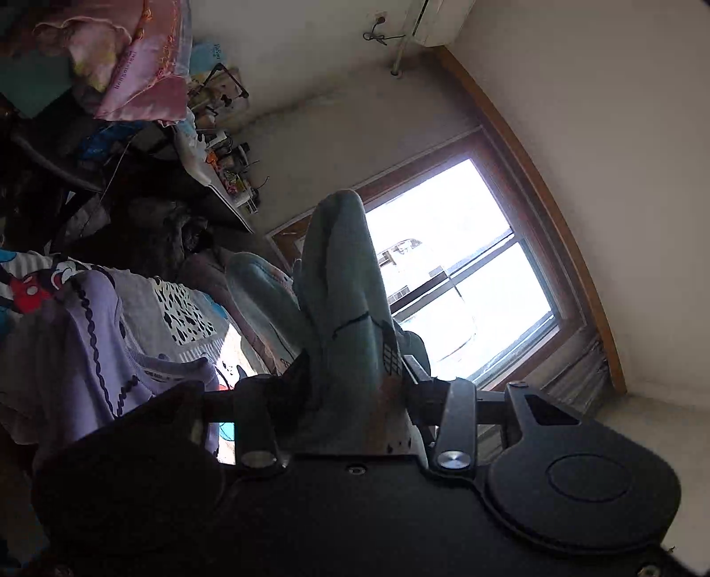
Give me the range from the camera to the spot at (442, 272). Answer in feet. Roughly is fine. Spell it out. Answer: Six feet.
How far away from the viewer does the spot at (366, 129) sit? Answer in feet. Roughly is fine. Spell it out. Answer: Six feet.
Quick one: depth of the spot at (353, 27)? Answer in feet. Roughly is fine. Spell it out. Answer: Four feet.
